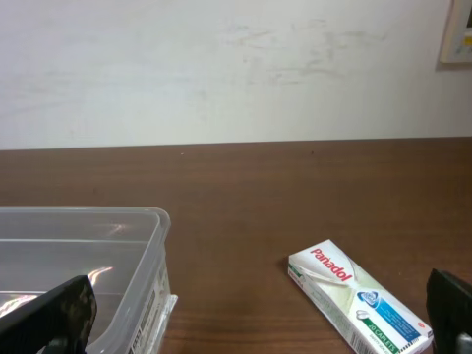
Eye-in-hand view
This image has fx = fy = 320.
[request] Along the image's horizontal axis, which side of the white Panadol box seen at x=376, y=324 do the jaws fall on?
[reply] Left.
[request] In the frame, which way do you look from the container seen at x=13, y=250 to find the white Panadol box seen at x=376, y=324: down or up?
[reply] Down.
[request] Does going left move the gripper away from the container seen at x=13, y=250? Write 1 for yes and 0 for no.
[reply] 0
